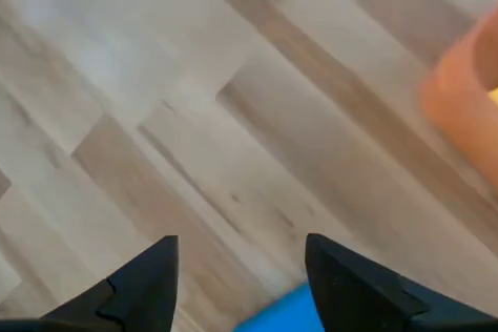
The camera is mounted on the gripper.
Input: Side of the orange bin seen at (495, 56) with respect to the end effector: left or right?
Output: Right
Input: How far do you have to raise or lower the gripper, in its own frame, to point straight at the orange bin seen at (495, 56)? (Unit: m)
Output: 0.059 m up
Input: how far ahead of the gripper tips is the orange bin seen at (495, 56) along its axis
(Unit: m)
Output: 0.091 m
